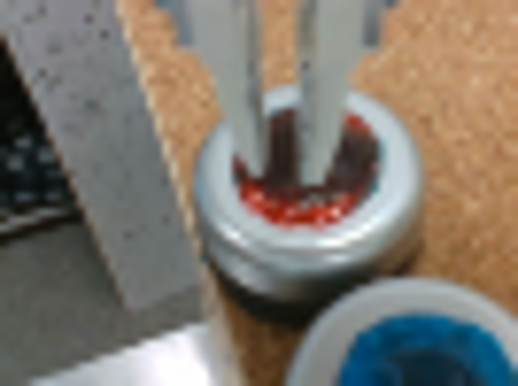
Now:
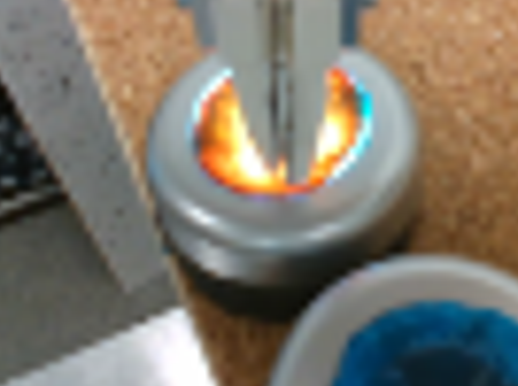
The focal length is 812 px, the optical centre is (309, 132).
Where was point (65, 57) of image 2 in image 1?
[94, 81]
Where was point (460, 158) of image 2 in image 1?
[456, 201]
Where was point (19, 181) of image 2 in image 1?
[37, 197]
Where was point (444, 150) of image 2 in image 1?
[444, 194]
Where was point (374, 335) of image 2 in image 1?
[376, 338]
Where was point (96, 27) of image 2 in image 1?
[153, 67]
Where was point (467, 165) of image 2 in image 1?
[463, 208]
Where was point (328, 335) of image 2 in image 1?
[338, 336]
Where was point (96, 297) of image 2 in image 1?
[101, 315]
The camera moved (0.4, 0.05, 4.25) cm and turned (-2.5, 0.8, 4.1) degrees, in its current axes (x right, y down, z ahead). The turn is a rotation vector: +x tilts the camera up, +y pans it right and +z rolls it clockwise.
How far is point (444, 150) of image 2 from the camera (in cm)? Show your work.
Match in image 1: (444, 194)
Lens distortion: small
Without the rotation = (444, 194) rotated by (2.5, -0.8, -4.1) degrees = (435, 149)
Disparity in x = 435 - 444 = -9 px, too small to triangulate
Estimated depth ≈ 23.3 cm
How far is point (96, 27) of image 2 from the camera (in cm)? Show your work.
Match in image 1: (153, 67)
Lens distortion: small
Without the rotation = (153, 67) rotated by (2.5, -0.8, -4.1) degrees = (135, 43)
Disparity in x = 135 - 96 = 39 px
Pixels from centre = 135 - 309 = -174 px
Depth = (focal length × move right - pixels from centre × move ahead) / disparity = (812 × 0.4 - (-174) × 4.25) / 39 = (324.8 - (-739.5)) / 39 = 1064.3 / 39 = 27.3 cm
